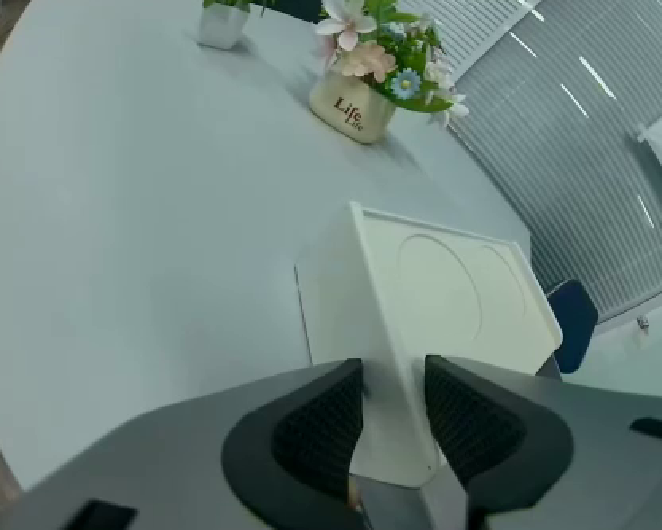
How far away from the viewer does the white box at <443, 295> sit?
It's about 13.1 centimetres away.

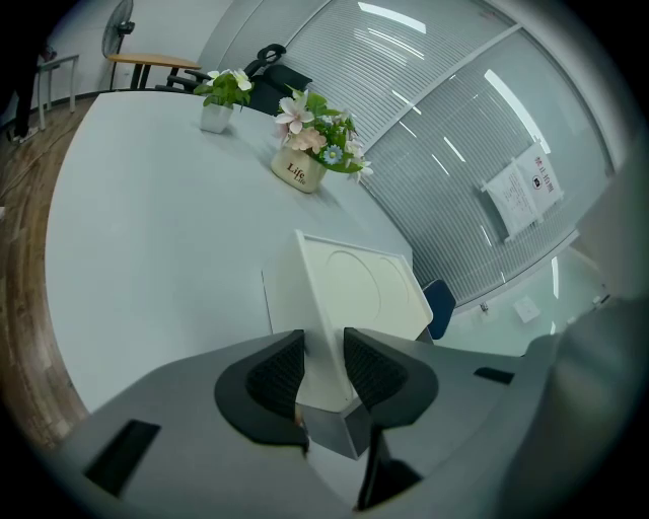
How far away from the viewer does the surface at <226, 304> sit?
It's about 12.8 centimetres away.

